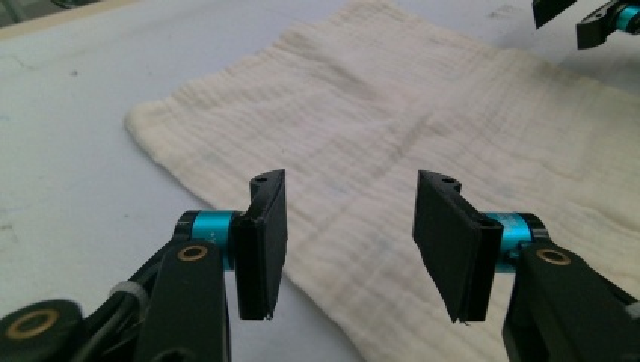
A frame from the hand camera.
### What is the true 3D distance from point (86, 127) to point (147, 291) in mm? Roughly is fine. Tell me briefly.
I'd say 204 millimeters.

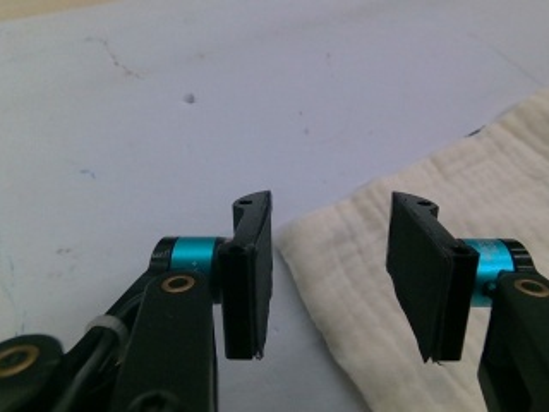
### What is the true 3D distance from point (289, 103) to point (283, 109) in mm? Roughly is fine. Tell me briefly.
I'd say 5 millimeters.

